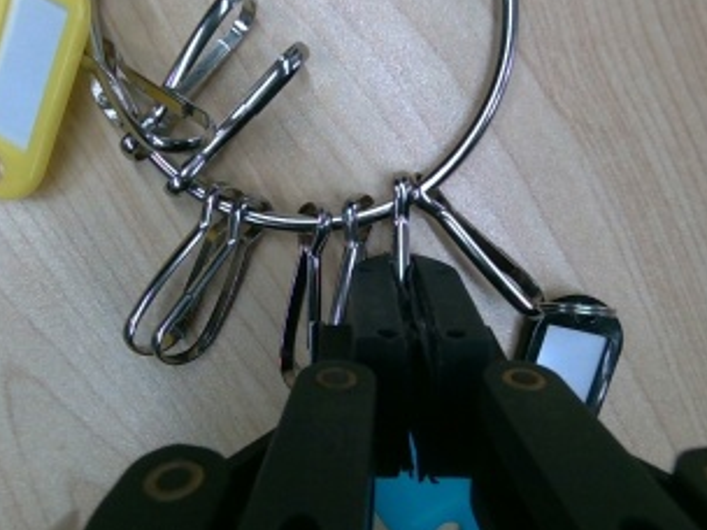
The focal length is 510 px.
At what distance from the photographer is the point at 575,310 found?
0.108 meters

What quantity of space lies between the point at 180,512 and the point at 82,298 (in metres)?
0.070

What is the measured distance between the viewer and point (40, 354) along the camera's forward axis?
10.8 cm

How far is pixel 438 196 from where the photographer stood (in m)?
0.106

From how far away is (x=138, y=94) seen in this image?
101mm

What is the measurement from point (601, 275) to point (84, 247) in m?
0.111

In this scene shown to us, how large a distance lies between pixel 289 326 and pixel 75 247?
4.7 centimetres

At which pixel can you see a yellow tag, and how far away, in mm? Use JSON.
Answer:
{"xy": [19, 84], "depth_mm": 95}

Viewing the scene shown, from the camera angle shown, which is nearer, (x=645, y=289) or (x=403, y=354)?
(x=403, y=354)

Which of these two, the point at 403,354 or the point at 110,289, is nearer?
the point at 403,354

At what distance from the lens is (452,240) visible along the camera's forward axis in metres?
0.108

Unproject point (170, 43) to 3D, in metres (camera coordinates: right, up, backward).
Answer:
(-0.036, 0.044, -0.100)

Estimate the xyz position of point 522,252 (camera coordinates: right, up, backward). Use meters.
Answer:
(0.037, 0.003, -0.110)

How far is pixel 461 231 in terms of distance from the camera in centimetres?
10.7

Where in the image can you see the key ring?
(391, 135)

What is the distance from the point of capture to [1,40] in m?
0.093

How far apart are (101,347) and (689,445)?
0.447 feet

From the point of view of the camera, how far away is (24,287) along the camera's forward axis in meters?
0.106
